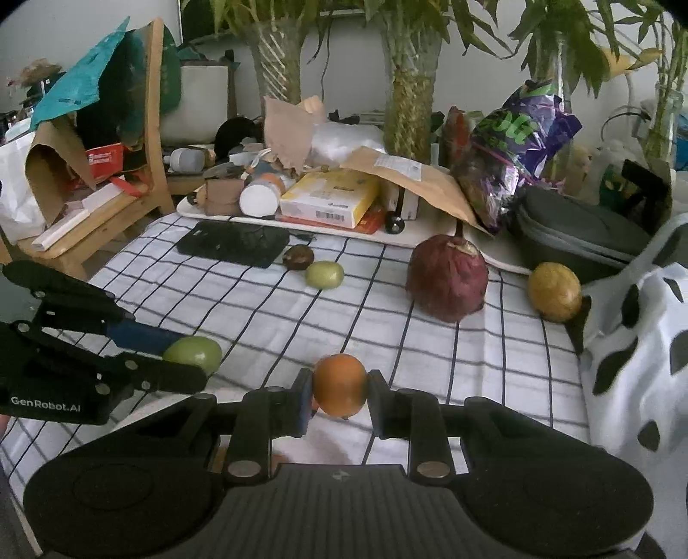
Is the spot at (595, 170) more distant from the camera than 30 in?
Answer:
No
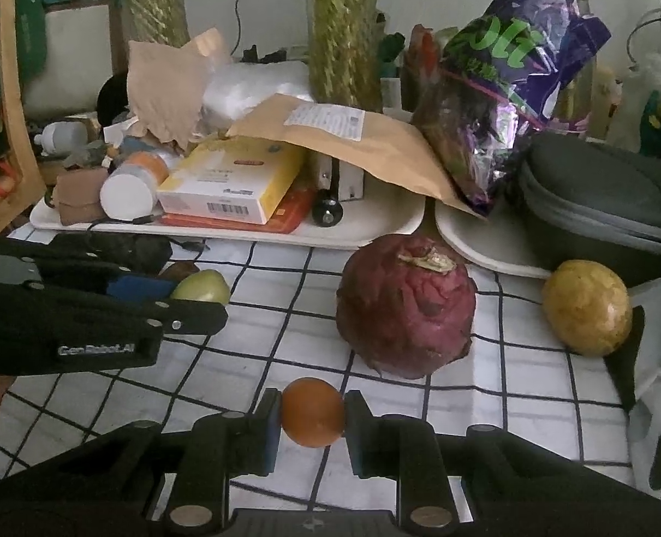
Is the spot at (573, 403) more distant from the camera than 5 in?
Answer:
Yes
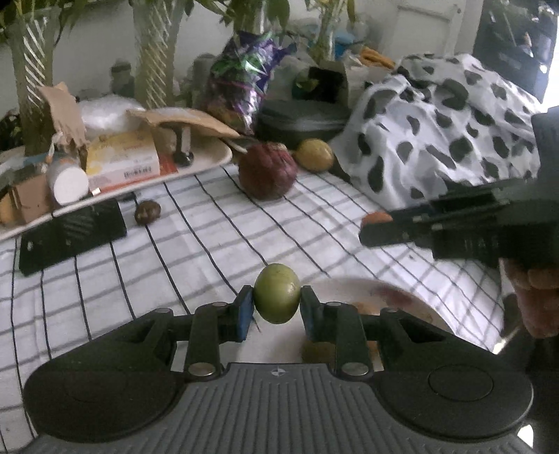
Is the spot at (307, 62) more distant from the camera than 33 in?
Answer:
No
